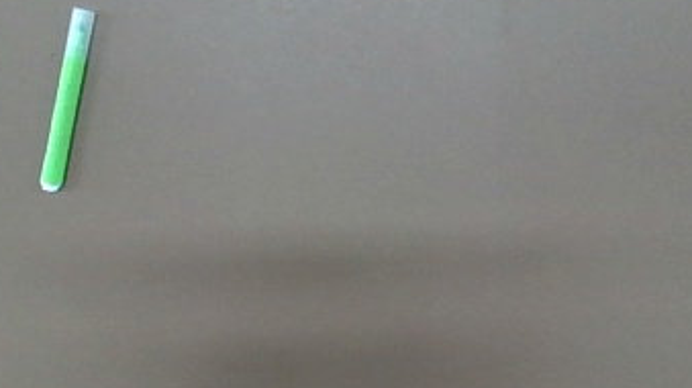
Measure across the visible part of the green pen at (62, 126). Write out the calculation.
Physical size: about 13.3 cm
Edges: (50, 193), (85, 8)
Size in the image = sqrt((85 - 50)^2 + (193 - 8)^2) = 188 px
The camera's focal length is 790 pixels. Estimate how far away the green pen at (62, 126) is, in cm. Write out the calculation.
Distance = focal length * physical size / size in the image = 790 * 13.3 / 188 = 55.9 cm
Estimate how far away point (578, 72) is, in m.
0.550
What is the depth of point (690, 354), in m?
0.582
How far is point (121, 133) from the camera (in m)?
0.566
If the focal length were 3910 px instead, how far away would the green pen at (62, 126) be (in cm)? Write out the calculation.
Distance = focal length * physical size / size in the image = 3910 * 13.3 / 188 = 276.6 cm
